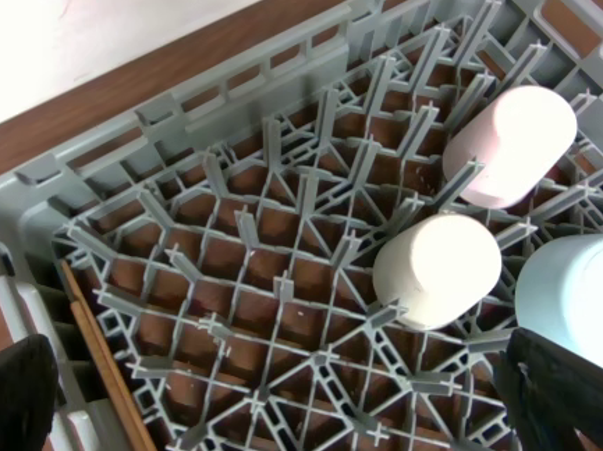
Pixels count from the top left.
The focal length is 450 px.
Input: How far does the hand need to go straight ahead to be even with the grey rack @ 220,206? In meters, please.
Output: 0.291 meters
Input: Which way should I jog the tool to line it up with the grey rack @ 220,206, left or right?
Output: left
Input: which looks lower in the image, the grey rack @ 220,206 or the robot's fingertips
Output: the robot's fingertips
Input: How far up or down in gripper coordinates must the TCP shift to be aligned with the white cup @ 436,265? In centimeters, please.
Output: 7.7 centimeters down
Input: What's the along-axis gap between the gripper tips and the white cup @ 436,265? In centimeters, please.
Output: 16.7 centimeters
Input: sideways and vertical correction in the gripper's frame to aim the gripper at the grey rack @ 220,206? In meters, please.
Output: 0.046 meters left, 0.094 meters down
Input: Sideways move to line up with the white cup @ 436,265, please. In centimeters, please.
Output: 10.2 centimeters right
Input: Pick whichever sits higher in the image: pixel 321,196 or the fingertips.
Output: pixel 321,196
